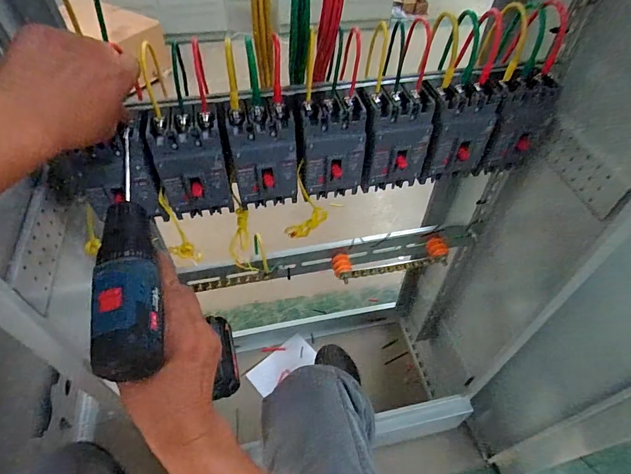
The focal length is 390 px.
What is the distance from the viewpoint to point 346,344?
1280 mm

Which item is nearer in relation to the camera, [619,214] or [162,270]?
[162,270]

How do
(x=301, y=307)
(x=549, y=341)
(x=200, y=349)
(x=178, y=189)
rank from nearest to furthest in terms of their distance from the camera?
(x=200, y=349) → (x=178, y=189) → (x=549, y=341) → (x=301, y=307)

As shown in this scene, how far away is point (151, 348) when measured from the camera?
29.9 cm

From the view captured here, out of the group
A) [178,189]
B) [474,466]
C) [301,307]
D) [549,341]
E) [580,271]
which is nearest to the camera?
[178,189]

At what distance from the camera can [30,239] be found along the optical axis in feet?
1.378

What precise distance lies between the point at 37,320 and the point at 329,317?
986 millimetres

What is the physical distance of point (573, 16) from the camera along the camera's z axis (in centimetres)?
47.8

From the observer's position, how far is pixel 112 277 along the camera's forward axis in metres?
0.300

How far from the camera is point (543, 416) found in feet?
3.038

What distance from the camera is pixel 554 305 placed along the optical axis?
0.625 metres

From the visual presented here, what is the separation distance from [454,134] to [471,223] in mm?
329

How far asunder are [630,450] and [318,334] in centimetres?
88.5

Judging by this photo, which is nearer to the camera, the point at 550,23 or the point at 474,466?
the point at 550,23

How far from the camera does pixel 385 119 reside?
0.466m

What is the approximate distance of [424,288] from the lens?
112.9cm

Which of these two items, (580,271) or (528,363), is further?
(528,363)

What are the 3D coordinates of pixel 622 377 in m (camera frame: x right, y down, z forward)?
(0.580, 0.266, 0.743)

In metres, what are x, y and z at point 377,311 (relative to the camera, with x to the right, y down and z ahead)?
(0.203, 0.245, 1.294)

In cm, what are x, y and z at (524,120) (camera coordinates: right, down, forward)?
(26.7, -14.9, 50.3)

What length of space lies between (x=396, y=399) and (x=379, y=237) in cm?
68.2

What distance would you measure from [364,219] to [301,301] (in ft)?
1.648

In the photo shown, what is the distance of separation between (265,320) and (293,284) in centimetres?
15.0
